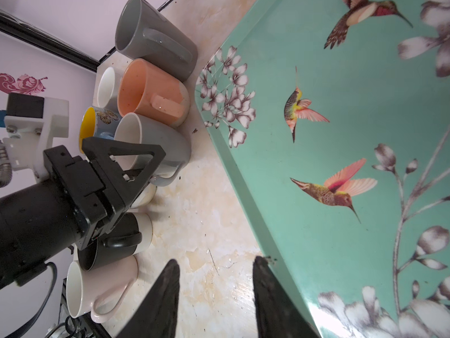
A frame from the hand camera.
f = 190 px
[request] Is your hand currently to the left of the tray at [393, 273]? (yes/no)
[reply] yes
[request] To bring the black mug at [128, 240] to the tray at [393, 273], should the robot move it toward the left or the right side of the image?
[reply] right
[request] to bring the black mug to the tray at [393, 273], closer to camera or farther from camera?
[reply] closer
